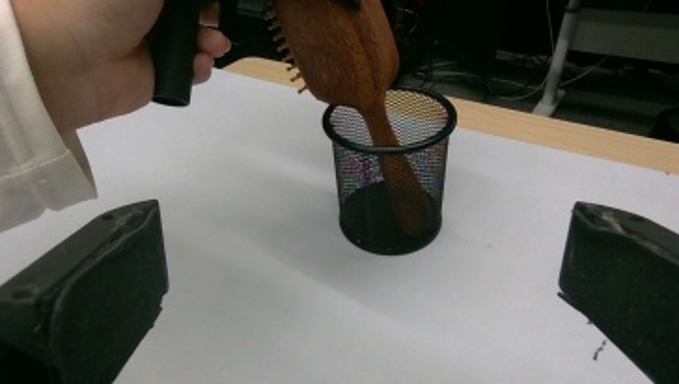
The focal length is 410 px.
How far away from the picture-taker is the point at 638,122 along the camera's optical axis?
152.3 centimetres

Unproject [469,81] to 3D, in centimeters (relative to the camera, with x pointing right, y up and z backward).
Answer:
(58.8, 50.6, -185.8)

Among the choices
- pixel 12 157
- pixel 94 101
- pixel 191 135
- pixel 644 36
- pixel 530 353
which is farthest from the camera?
pixel 644 36

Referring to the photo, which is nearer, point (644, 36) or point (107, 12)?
point (107, 12)

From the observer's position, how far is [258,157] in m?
0.422

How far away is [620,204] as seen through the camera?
1.080ft

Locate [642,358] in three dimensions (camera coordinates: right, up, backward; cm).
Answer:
(5.2, -2.8, -7.1)

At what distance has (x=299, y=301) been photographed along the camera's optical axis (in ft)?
0.923

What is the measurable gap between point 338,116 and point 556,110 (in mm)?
1605

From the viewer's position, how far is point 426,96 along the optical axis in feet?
0.964

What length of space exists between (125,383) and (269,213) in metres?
0.163

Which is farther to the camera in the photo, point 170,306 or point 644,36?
point 644,36

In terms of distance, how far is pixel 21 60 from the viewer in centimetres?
17.0

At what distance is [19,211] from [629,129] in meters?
1.793

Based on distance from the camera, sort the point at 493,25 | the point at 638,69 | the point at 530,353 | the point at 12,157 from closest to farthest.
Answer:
1. the point at 12,157
2. the point at 530,353
3. the point at 493,25
4. the point at 638,69

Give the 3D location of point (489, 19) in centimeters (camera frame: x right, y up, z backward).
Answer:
(60.6, 69.8, -164.7)

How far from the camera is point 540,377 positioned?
230 mm

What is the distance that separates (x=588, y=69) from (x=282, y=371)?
6.682 ft

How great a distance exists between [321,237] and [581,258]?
25.5 cm

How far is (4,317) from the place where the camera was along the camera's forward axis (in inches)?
2.09

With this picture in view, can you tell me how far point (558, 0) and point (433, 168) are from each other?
175.0 centimetres

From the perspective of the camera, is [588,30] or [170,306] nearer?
[170,306]

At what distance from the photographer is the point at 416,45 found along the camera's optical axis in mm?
2123
